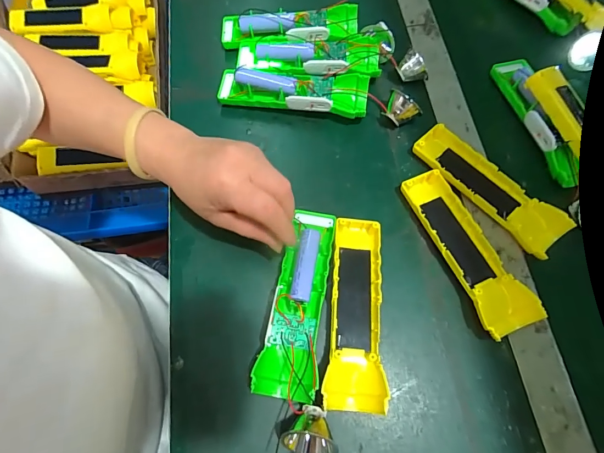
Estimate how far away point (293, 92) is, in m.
0.367
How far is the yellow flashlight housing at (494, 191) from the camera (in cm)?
35.8
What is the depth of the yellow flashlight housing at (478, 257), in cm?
33.3
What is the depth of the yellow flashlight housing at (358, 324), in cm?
31.3
